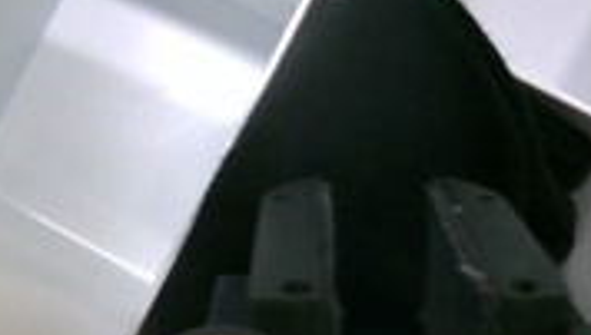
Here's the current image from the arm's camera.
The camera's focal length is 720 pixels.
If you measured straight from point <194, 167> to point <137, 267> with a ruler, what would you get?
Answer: Approximately 2.7 centimeters
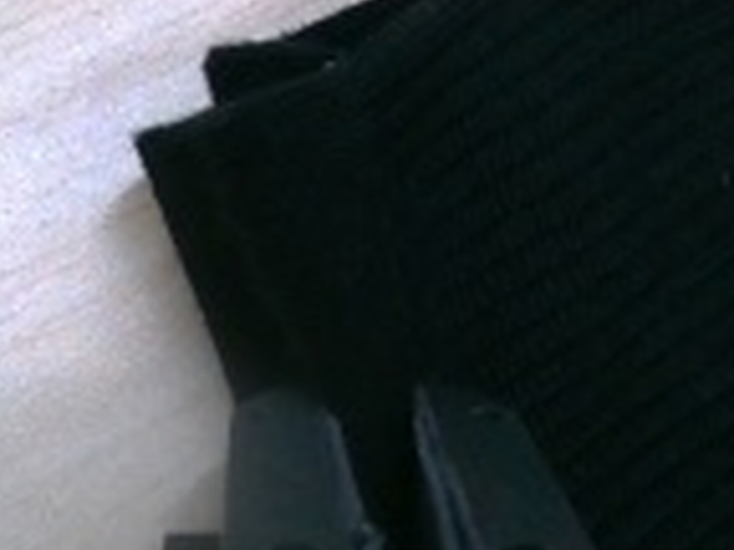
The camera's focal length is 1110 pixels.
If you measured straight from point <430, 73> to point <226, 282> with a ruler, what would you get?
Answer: Approximately 2.6 centimeters
